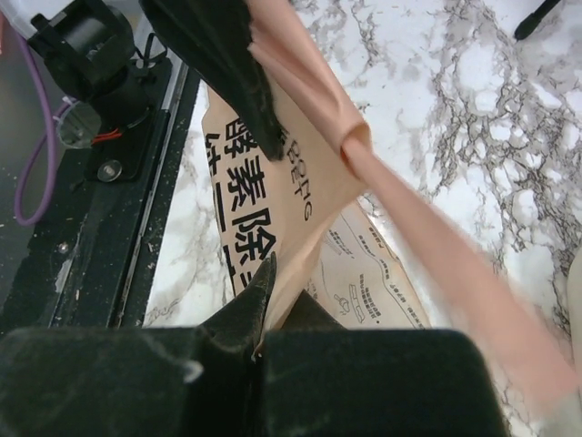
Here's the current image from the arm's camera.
Check whether the distance from the camera to the spot at pixel <336, 351> is below 1.5cm. no
For the log: distance between the spot at pixel <534, 60> and the spot at pixel <336, 351>? I need it in centimeters. No need to be exact. ~52cm
Of the spot at pixel <547, 52> and the spot at pixel <530, 238>, which sits deeper in the scene? My answer is the spot at pixel <547, 52>.
Hey, which is nearer the camera, the spot at pixel <534, 60> or the spot at pixel <58, 58>? The spot at pixel <58, 58>.
What distance separates the spot at pixel <129, 115> from the camera? I need it in centimeters. No need to be exact. About 43cm.
What's the distance from my viewpoint to the spot at pixel <56, 279>? I need it in centimeters. No need to be exact. Around 37cm.
how far away is the spot at pixel <56, 279> from the spot at pixel <547, 52>
I need it in centimeters. No need to be exact. approx 61cm
